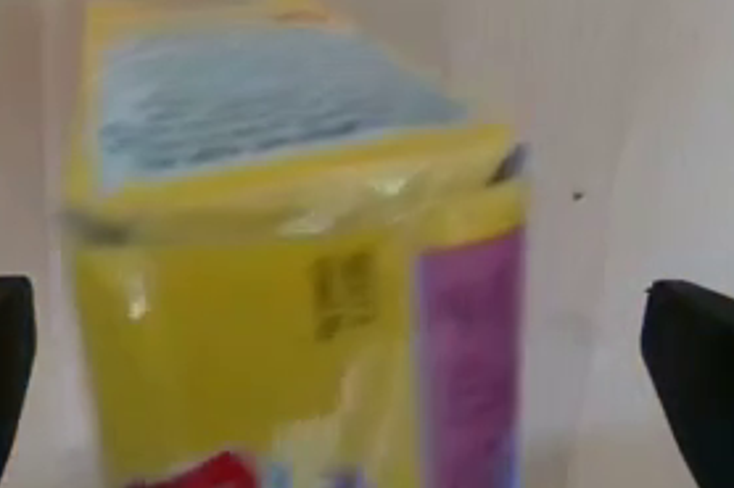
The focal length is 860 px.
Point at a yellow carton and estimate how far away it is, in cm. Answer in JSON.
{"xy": [299, 191], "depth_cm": 7.4}
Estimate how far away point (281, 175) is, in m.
0.075
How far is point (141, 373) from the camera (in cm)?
7.3
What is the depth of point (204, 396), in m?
0.074
